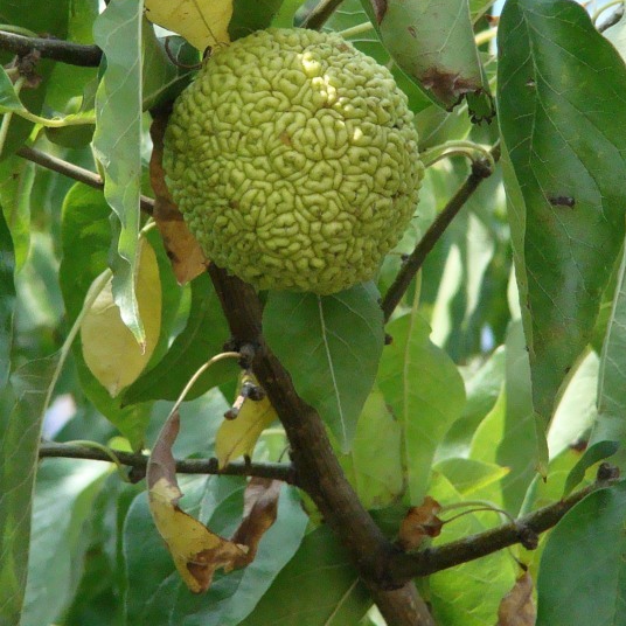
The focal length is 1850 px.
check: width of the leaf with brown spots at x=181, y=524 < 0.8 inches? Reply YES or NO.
NO.
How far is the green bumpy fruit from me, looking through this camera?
27.9 inches.
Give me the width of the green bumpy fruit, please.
4.1 inches.
